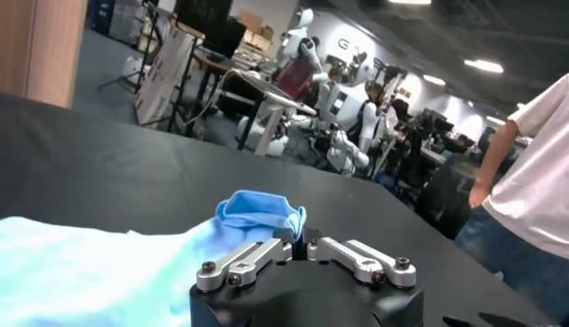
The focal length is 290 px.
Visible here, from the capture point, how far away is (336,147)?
179.7 cm

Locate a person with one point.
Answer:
(532,195)

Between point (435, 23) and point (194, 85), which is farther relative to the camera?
point (435, 23)

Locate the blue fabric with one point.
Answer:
(259,213)

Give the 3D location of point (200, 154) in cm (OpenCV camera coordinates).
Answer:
(-16.2, -1.9, 55.9)

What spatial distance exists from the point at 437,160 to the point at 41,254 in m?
3.500

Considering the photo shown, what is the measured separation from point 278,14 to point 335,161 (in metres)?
4.461

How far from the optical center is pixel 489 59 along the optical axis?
5103 mm

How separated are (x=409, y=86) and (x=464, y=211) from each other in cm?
475.0

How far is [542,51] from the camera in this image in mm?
4356

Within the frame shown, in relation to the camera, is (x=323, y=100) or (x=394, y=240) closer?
(x=394, y=240)

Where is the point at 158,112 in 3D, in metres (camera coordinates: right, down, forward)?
(-1.065, -0.437, 2.453)

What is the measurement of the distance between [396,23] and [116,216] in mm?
6376

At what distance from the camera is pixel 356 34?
556.8cm

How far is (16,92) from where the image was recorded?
1493 millimetres

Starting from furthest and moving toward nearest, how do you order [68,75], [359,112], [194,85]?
[194,85] → [359,112] → [68,75]

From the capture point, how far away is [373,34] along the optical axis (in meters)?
5.758

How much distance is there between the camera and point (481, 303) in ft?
1.705

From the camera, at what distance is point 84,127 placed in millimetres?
465
